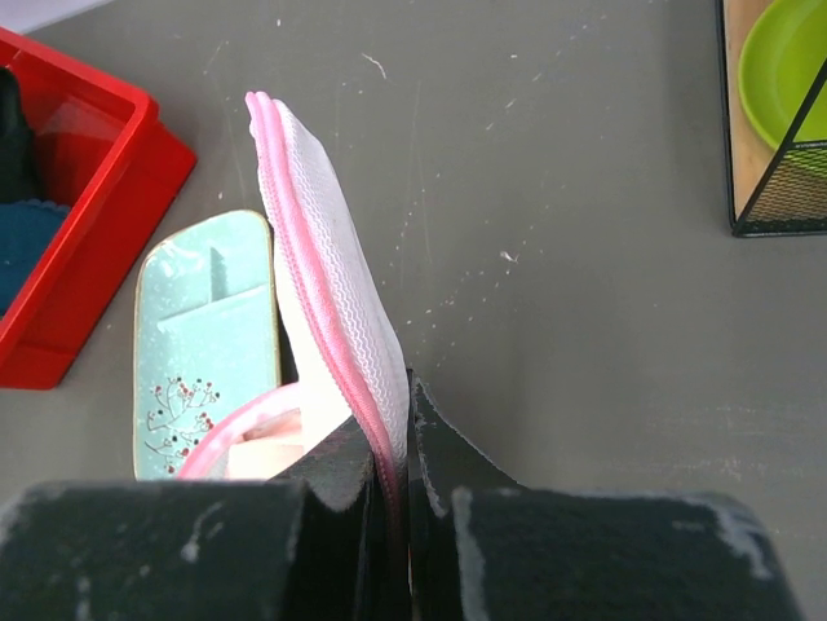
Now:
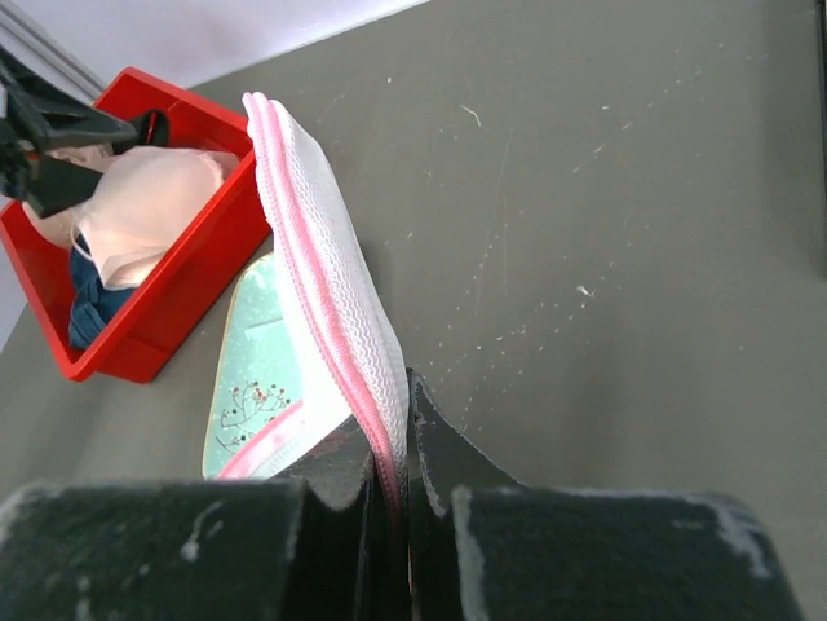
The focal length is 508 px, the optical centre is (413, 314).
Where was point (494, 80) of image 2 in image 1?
[395, 24]
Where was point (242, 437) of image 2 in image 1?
[173, 438]
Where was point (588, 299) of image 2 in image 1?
[512, 265]
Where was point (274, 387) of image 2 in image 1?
[200, 381]
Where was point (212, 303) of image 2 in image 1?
[113, 295]
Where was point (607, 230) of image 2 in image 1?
[526, 192]
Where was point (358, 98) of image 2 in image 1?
[246, 46]
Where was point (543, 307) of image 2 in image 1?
[469, 275]
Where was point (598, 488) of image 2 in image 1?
[536, 450]
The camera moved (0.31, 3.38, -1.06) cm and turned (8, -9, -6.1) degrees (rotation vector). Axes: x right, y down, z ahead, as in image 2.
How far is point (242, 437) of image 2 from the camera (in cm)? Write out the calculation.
Same point in image 1: (173, 438)
Lens distortion: small
With the camera's turn undone = (173, 438) rotated by (-8, 9, 6.1) degrees = (242, 484)
Shift in y = 484 - 437 = 47 px
Pixels from centre = 484 - 314 = 170 px
Depth = (focal length · move down - pixels from centre · move ahead) / shift = (508 · 3.38 - 170 · (-1.06)) / 47 = (1717.04 - (-180.2)) / 47 = 1897.24 / 47 = 40.4 cm
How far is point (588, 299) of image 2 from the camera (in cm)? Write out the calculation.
Same point in image 1: (512, 265)
Lens distortion: small
With the camera's turn undone = (512, 265) rotated by (-8, 9, 6.1) degrees = (599, 351)
Shift in y = 351 - 299 = 52 px
Pixels from centre = 351 - 314 = 37 px
Depth = (focal length · move down - pixels from centre · move ahead) / shift = (508 · 3.38 - 37 · (-1.06)) / 52 = (1717.04 - (-39.22)) / 52 = 1756.26 / 52 = 33.8 cm
